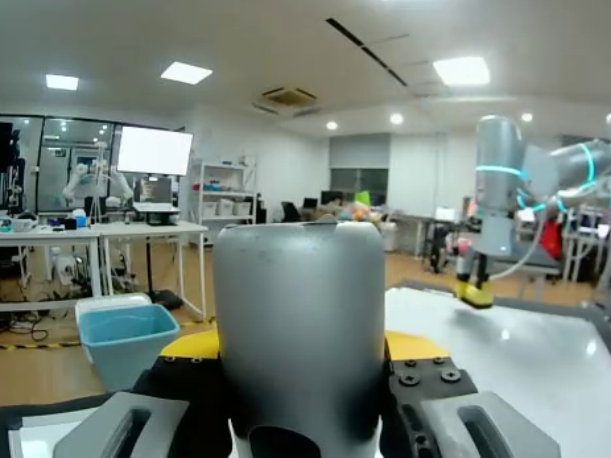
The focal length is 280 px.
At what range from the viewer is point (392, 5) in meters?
1.670

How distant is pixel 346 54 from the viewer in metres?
2.655

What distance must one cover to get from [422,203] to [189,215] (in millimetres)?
4393

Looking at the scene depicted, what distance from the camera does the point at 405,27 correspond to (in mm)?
1943

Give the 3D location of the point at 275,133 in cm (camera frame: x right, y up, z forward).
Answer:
(-64.0, 198.0, 558.8)

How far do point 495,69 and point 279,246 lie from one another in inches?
139.50

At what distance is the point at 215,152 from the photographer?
15.879ft

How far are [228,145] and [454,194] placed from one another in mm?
4374

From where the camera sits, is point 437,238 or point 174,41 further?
point 437,238

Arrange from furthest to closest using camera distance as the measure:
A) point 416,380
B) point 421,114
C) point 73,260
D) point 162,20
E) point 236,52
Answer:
point 421,114 → point 236,52 → point 73,260 → point 162,20 → point 416,380

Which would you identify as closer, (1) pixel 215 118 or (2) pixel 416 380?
(2) pixel 416 380

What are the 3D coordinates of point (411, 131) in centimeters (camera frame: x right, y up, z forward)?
(212.6, 194.9, 510.0)

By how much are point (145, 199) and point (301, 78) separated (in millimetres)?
2599

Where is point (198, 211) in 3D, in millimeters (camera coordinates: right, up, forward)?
(-1825, 278, 4531)

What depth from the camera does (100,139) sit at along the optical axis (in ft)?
13.896

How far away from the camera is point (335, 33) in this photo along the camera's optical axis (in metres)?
2.235

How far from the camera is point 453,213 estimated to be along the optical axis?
4414 mm

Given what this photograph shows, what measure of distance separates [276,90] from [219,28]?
1.763m

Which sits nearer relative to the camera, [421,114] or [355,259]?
[355,259]

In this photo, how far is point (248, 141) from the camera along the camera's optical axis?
5245 mm

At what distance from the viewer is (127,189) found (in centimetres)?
243.5

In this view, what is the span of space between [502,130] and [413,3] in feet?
6.718

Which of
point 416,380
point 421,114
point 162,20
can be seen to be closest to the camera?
point 416,380
